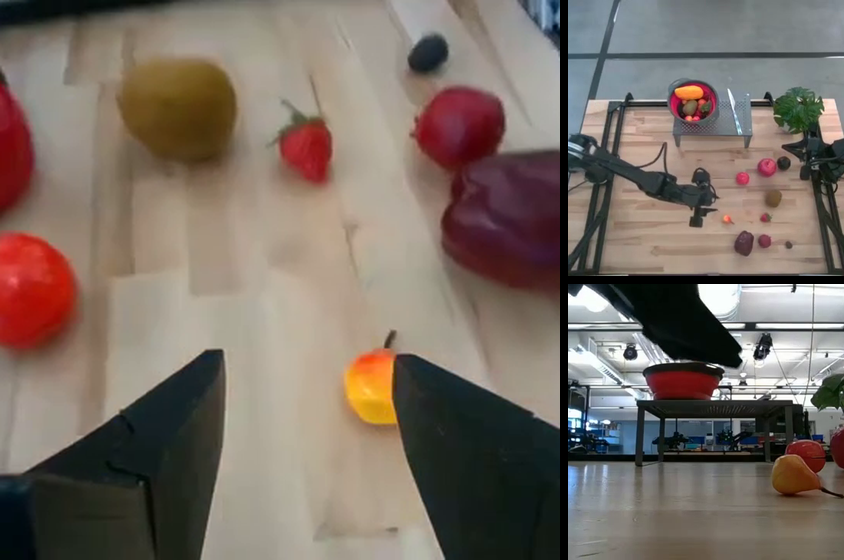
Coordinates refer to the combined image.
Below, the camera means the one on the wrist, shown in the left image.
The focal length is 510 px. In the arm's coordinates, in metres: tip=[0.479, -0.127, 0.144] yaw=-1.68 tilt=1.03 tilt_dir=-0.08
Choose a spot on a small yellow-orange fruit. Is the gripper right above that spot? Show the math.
Small yellow-orange fruit: at (370, 386)
Going straight down, the gripper lands at: (305, 521)
Offset right in the image ≈ 0.028 m
Offset up in the image ≈ 0.043 m
Image right, in the arm's axes = (cos(yaw), sin(yaw)) = (cos(-1.68), sin(-1.68)) = (-0.109, -0.994)
Image up, in the arm's axes = (-sin(yaw), cos(yaw)) = (0.994, -0.109)
Move = offset right × image right + offset up × image up = 0.028 × (-0.109, -0.994) + 0.043 × (0.994, -0.109) = (0.040, -0.033) m
Target = tip + move = (0.479, -0.127) + (0.040, -0.033) = (0.519, -0.160) m
Length of the move = √(0.040² + (-0.033)²) = 0.052 m
Lined up (within 0.02 m)? 0.052 ≥ 0.02, so no
